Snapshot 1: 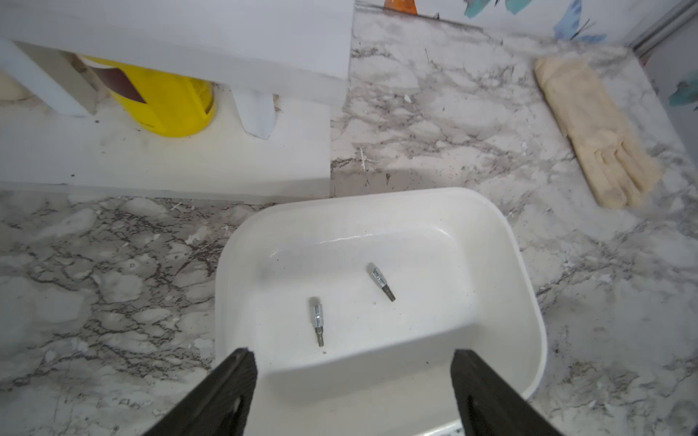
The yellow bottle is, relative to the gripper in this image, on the left.
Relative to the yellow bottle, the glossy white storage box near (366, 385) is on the right in the image.
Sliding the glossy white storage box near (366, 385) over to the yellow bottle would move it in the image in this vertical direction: up.
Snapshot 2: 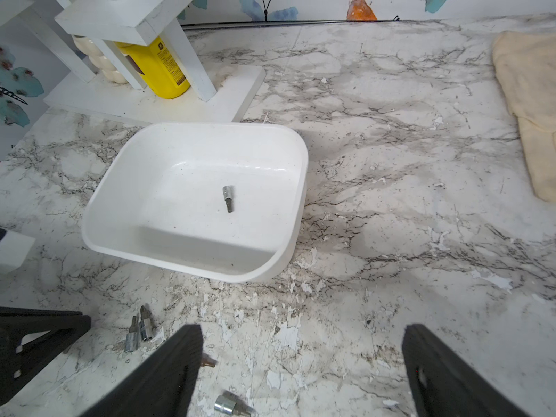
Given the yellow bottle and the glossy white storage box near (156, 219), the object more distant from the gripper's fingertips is the yellow bottle.
